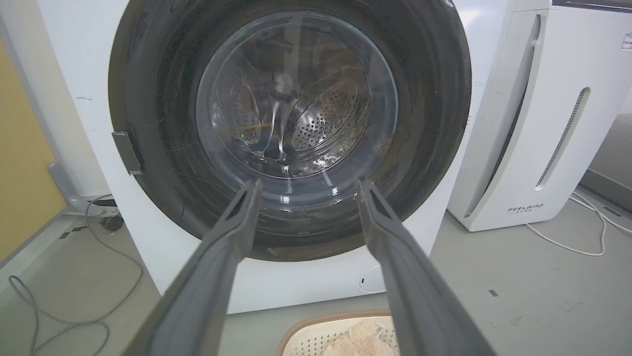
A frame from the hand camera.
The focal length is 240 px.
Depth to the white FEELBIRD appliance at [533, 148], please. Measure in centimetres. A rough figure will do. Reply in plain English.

The distance from the camera to the white FEELBIRD appliance at [533, 148] is 66 cm.

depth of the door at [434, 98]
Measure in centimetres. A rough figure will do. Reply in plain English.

The estimated depth of the door at [434, 98] from the camera is 35 cm.

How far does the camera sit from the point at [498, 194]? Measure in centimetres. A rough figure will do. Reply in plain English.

The point at [498, 194] is at a depth of 74 cm.

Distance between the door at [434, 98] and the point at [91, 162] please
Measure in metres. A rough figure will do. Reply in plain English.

Measured in 3D, the distance from the door at [434, 98] to the point at [91, 162] is 1.13 m.

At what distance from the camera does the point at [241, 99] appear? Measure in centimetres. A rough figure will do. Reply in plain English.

The distance between the lens and the point at [241, 99] is 37 cm.

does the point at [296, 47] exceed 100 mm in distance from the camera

Yes

